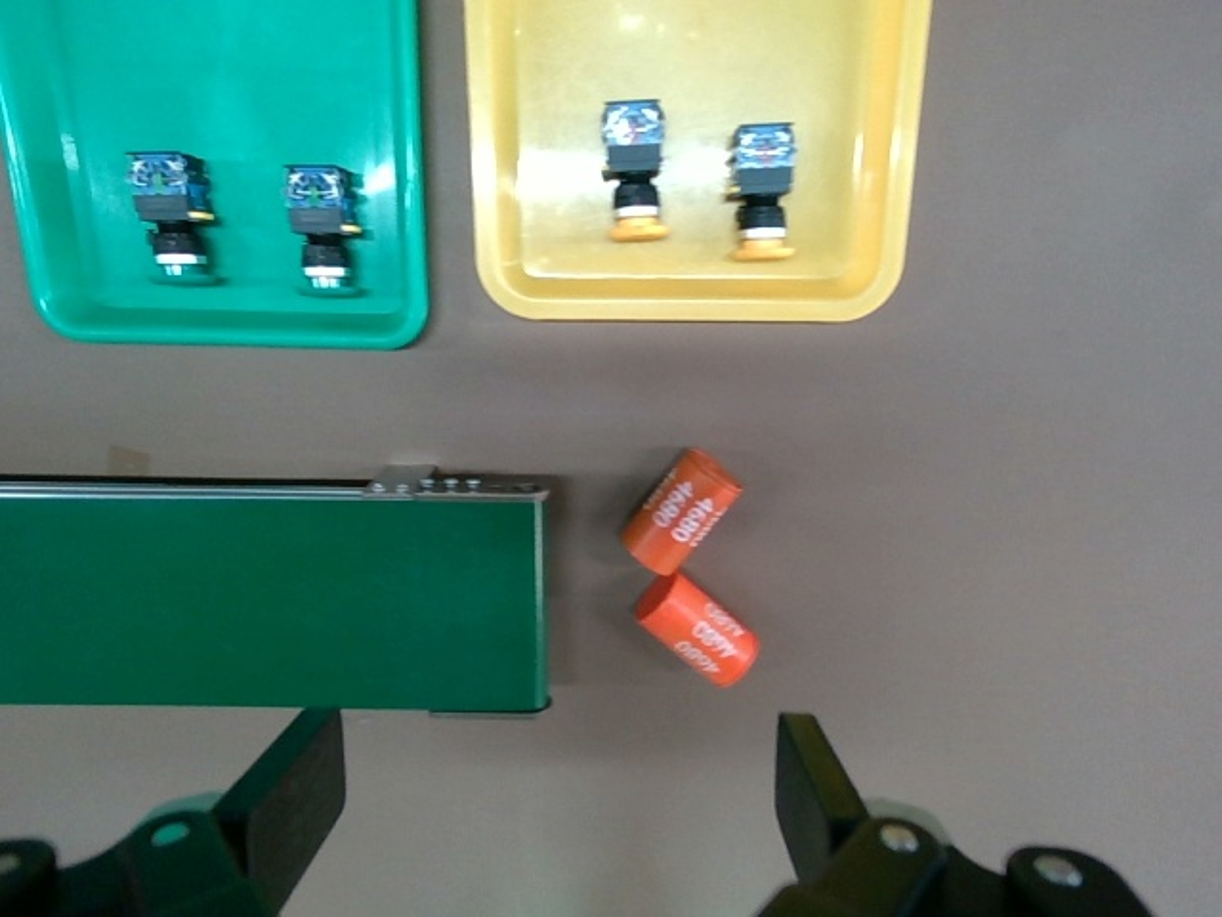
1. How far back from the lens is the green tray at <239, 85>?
Approx. 0.457 metres.
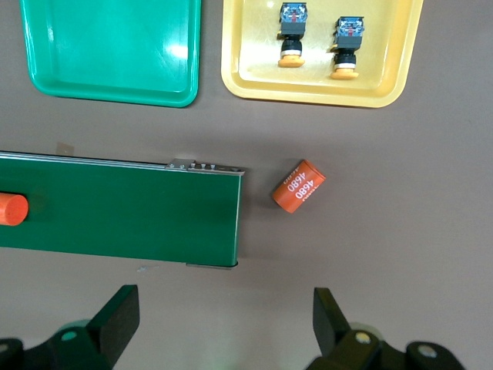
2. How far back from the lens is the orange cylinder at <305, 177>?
Approx. 0.461 metres.
